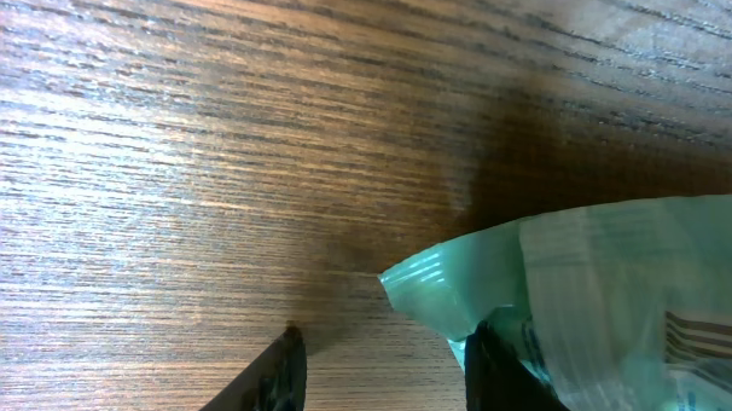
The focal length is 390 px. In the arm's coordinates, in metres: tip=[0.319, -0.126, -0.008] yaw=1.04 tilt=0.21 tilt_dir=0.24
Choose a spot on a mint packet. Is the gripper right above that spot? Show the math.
Mint packet: pixel (621, 288)
Where the gripper would land: (380, 325)
Offset right in the picture ≈ 0.046 m
Offset up in the picture ≈ 0.026 m
Picture right, in the arm's axes = (cos(yaw), sin(yaw)) = (cos(1.04), sin(1.04)) = (0.506, 0.862)
Picture up, in the arm's axes = (-sin(yaw), cos(yaw)) = (-0.862, 0.506)
Move = offset right × picture right + offset up × picture up = 0.046 × (0.506, 0.862) + 0.026 × (-0.862, 0.506) = (0.001, 0.053) m
New position = tip + move = (0.319, -0.126) + (0.001, 0.053) = (0.320, -0.073) m
Distance to move = √(0.001² + 0.053²) = 0.053 m
Lined up (within 0.02 m)? 0.053 ≥ 0.02, so no
